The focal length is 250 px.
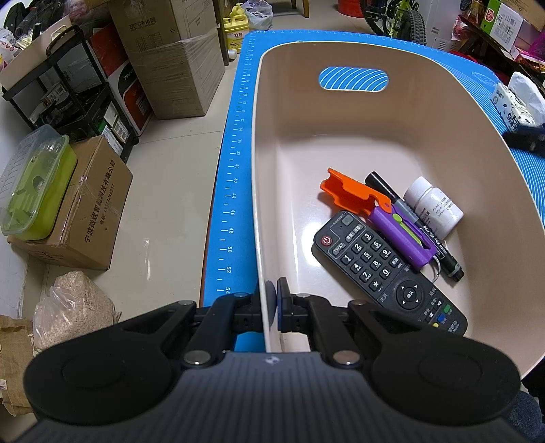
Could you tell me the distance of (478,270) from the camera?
7.02 inches

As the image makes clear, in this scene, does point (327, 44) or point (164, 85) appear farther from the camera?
point (164, 85)

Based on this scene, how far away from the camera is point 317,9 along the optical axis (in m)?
1.639

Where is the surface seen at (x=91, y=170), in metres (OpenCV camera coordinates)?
(-0.563, -0.161, 0.625)

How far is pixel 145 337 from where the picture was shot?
0.206 feet

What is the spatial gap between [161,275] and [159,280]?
1.8cm

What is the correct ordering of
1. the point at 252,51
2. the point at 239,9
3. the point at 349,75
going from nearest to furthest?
the point at 349,75, the point at 252,51, the point at 239,9

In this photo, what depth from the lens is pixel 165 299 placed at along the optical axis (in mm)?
670

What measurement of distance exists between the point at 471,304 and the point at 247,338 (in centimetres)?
21.3

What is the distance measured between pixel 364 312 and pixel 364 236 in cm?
14.3

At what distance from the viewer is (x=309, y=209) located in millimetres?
248

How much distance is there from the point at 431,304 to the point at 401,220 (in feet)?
0.267

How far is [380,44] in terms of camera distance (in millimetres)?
428

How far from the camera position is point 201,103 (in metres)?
0.941

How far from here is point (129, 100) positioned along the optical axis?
2.763ft

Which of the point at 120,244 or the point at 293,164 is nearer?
the point at 293,164

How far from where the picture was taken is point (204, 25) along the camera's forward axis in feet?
2.522

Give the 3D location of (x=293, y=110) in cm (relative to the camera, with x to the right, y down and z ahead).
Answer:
(2.2, -12.4, 26.3)

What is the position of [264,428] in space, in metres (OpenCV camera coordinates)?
(-0.002, 0.040, 0.037)

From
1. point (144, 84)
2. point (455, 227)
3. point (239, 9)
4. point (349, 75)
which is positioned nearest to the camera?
point (455, 227)

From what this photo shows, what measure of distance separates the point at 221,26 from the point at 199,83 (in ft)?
1.401

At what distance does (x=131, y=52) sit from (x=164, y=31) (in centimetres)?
16.6

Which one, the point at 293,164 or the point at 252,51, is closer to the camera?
the point at 293,164
